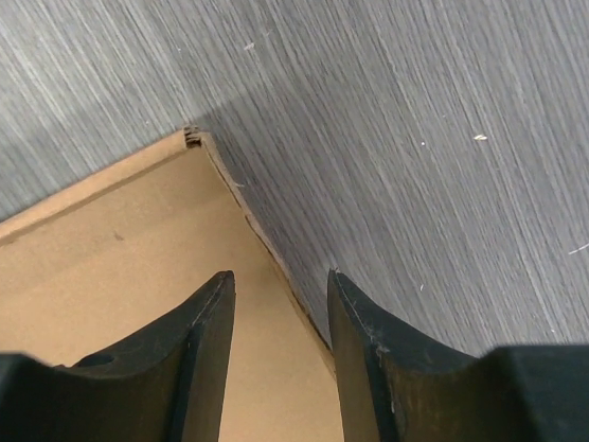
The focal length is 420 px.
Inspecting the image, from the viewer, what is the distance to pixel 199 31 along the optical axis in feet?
0.551

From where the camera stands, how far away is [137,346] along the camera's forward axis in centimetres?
8.1

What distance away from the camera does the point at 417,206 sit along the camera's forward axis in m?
0.196

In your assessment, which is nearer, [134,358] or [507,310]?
[134,358]

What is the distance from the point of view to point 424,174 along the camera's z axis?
0.193m

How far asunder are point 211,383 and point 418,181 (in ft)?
0.441

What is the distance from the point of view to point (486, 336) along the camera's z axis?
0.215 m

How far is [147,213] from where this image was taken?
179mm

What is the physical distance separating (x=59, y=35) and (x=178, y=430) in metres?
0.159

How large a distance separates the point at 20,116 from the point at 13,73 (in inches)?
0.64

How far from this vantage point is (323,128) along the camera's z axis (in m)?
0.183

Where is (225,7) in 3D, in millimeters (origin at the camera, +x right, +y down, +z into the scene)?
(-28, -86, 168)

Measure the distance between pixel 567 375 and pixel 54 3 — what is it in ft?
0.642

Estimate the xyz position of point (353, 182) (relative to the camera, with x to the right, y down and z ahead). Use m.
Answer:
(0.026, -0.017, 0.189)

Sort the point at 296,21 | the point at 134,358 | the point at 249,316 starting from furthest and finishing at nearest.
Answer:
the point at 249,316
the point at 296,21
the point at 134,358

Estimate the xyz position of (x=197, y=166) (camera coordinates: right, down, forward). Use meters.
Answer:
(-0.042, -0.023, 0.178)

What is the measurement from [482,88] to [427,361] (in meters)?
0.158

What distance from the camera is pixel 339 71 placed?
0.179 meters

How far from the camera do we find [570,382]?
0.033 metres

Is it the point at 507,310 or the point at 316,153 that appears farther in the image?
the point at 507,310

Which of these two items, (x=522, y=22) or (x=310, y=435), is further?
(x=310, y=435)

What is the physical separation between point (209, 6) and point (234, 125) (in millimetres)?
48

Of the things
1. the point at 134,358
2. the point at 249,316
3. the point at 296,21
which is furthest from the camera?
the point at 249,316
